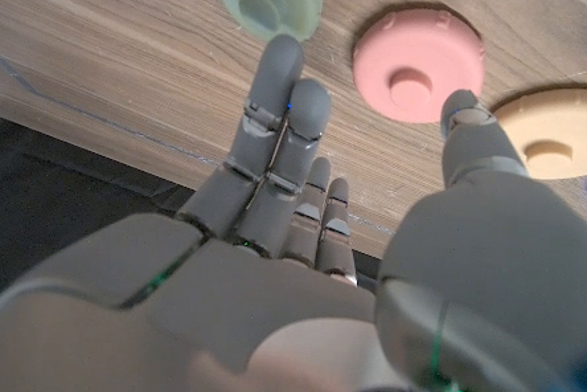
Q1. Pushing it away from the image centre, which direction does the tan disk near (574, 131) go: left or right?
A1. right

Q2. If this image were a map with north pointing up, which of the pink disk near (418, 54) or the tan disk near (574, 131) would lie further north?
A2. the pink disk

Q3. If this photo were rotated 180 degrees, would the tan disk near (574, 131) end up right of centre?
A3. no

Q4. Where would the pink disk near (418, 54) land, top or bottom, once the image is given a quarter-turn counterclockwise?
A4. top

